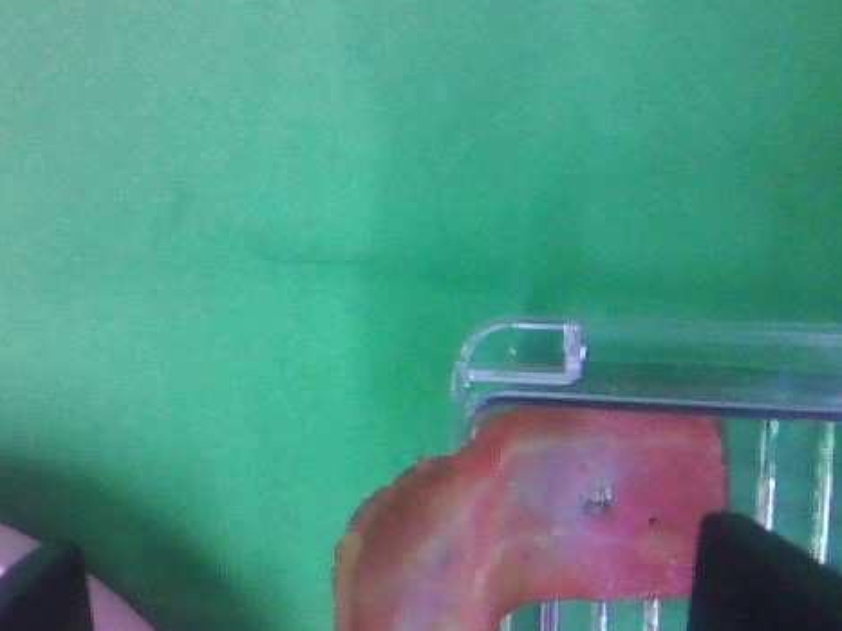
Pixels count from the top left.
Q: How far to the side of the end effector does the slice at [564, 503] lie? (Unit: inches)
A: 1.7 inches to the right
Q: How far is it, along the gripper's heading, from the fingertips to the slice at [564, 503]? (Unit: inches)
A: about 2.8 inches
